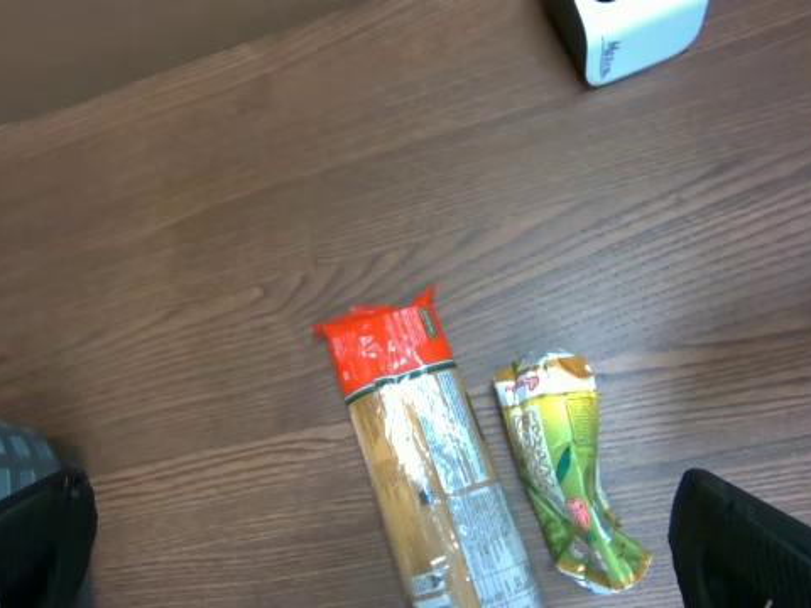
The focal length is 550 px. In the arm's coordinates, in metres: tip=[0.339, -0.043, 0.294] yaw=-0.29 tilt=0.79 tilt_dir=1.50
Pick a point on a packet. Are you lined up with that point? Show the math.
Packet: pixel (448, 521)
Where the gripper would land if lowered straight down: (461, 486)
Gap right in the picture ≈ -0.010 m
Gap up in the picture ≈ -0.021 m
Picture right, in the arm's axes = (cos(yaw), sin(yaw)) = (cos(-0.29), sin(-0.29)) = (0.958, -0.286)
Picture up, in the arm's axes = (-sin(yaw), cos(yaw)) = (0.286, 0.958)
Move = gap right × picture right + gap up × picture up = -0.010 × (0.958, -0.286) + (-0.021) × (0.286, 0.958) = (-0.016, -0.017) m
New position = tip + move = (0.339, -0.043) + (-0.016, -0.017) = (0.323, -0.060) m
Length of the move = √((-0.016)² + (-0.017)²) = 0.023 m
Lined up (within 0.02 m)? 0.023 ≥ 0.02, so no
